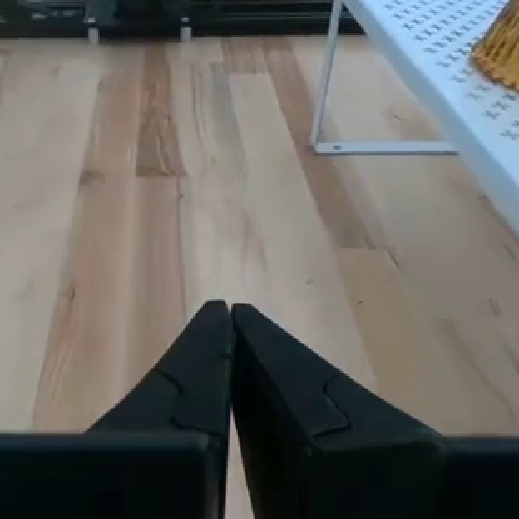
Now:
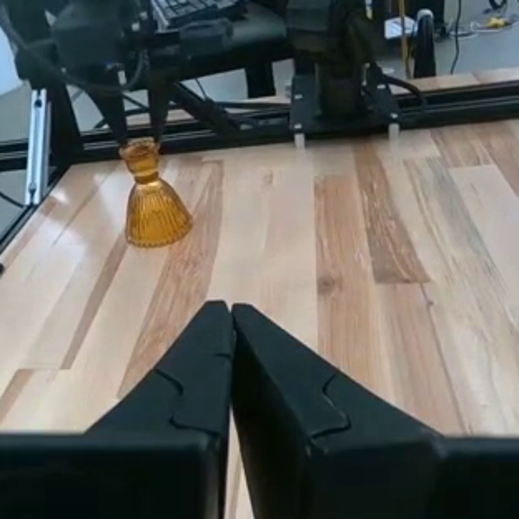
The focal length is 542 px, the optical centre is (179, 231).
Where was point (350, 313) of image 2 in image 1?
[105, 204]
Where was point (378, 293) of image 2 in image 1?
[136, 186]
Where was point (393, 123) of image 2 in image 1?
[185, 27]
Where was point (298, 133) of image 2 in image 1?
[92, 28]
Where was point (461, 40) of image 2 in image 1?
out of view
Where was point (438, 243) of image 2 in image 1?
[202, 142]
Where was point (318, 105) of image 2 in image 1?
[115, 0]
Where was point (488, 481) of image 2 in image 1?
on the gripper
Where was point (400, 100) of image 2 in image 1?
[196, 5]
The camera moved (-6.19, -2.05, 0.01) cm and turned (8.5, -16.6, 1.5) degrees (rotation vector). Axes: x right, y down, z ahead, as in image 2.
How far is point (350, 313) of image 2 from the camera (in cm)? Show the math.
In image 1: (105, 204)
Lens distortion: small
Corrected for the turn = (105, 204) rotated by (-8.5, 16.6, -1.5) degrees = (264, 285)
Parallax in x = 264 - 350 = -86 px
Pixels from centre = 264 - 179 = 85 px
Depth = (focal length * move right - pixels from centre * move ahead) / parallax = (542 * (-6.19) - 85 * 0.01) / (-86) = (-3354.98 - 0.85) / (-86) = -3355.83 / (-86) = 39.0 cm
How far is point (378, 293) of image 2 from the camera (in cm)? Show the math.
In image 1: (136, 186)
Lens distortion: small
Corrected for the turn = (136, 186) rotated by (-8.5, 16.6, -1.5) degrees = (295, 266)
Parallax in x = 295 - 378 = -83 px
Pixels from centre = 295 - 179 = 116 px
Depth = (focal length * move right - pixels from centre * move ahead) / parallax = (542 * (-6.19) - 116 * 0.01) / (-83) = (-3354.98 - 1.16) / (-83) = -3356.14 / (-83) = 40.4 cm
